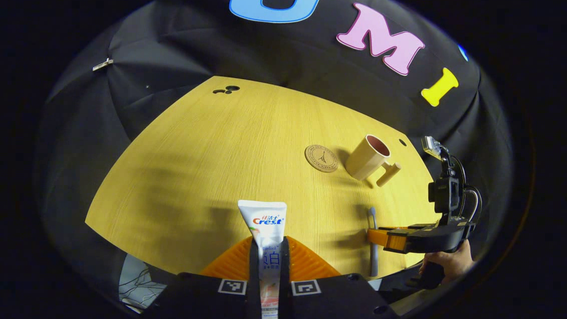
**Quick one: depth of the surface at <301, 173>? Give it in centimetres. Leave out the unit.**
33.5

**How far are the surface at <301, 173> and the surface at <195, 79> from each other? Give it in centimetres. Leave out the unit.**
63.7

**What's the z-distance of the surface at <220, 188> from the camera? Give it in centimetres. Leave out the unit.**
25.7

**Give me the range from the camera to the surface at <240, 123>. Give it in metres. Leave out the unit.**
0.398

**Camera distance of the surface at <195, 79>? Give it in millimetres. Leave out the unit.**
544

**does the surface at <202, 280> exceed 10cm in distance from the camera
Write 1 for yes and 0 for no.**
0

